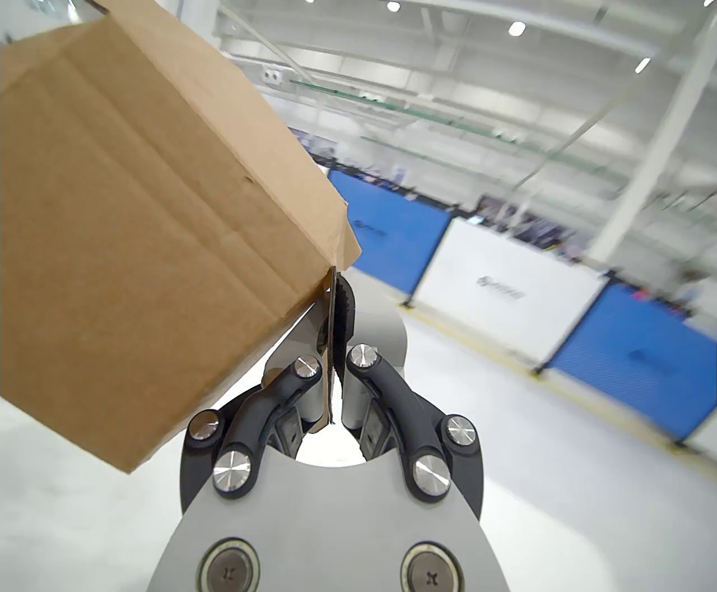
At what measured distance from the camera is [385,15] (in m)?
3.429

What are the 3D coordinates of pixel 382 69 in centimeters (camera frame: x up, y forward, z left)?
(344.8, 401.1, -67.3)

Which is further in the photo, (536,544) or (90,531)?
(536,544)

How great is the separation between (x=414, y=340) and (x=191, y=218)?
2.273m

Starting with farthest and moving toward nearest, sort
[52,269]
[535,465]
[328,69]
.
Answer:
[328,69], [535,465], [52,269]

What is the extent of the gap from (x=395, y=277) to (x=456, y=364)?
3.964ft

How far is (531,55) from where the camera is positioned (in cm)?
301.8

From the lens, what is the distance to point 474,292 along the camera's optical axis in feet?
8.777

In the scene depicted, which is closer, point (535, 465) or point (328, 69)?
point (535, 465)

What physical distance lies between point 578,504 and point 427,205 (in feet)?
8.147

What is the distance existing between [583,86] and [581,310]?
3.005 meters

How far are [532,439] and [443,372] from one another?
2.217ft

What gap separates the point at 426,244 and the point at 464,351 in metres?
1.127

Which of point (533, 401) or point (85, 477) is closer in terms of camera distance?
point (85, 477)

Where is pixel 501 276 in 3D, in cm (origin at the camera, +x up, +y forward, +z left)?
(13.5, 252.7, -155.8)

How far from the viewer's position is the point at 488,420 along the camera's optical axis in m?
1.643

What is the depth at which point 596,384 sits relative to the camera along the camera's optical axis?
2310 millimetres

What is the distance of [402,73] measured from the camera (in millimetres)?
3933

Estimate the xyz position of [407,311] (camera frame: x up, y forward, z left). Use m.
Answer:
(-0.220, 2.657, -0.652)

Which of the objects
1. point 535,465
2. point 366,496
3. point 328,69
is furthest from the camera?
point 328,69

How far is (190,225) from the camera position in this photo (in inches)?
3.42

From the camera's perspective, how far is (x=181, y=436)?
0.339 metres

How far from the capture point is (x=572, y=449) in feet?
5.418
